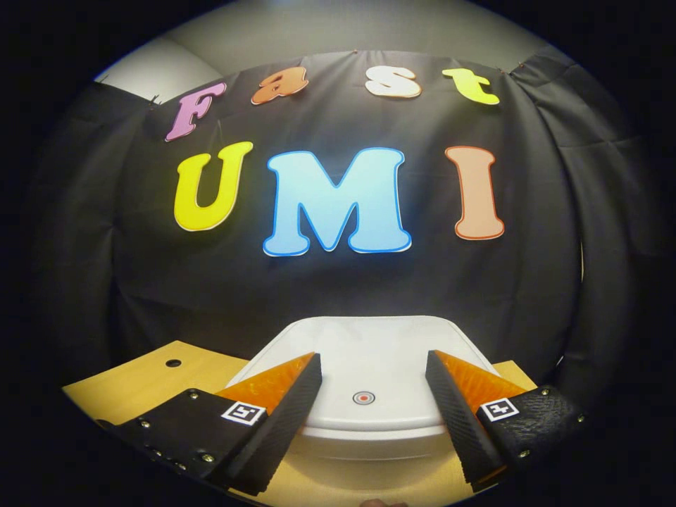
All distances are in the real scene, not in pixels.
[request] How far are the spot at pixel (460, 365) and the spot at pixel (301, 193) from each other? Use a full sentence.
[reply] A straight line from the spot at pixel (460, 365) to the spot at pixel (301, 193) would be 51.1 cm long.
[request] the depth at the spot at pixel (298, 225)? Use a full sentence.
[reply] The distance between the camera and the spot at pixel (298, 225) comes out to 52.7 cm.
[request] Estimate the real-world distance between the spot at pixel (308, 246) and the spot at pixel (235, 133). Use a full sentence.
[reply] The estimated distance from the spot at pixel (235, 133) to the spot at pixel (308, 246) is 50.6 cm.
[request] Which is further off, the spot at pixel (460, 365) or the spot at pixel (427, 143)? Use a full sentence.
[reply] In this photo, of the spot at pixel (460, 365) and the spot at pixel (427, 143), the more distant one is the spot at pixel (427, 143).
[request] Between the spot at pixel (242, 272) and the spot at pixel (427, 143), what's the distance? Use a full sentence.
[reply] The distance of the spot at pixel (242, 272) from the spot at pixel (427, 143) is about 61.5 cm.
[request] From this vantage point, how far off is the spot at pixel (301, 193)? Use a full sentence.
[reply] The depth of the spot at pixel (301, 193) is 52.7 cm.
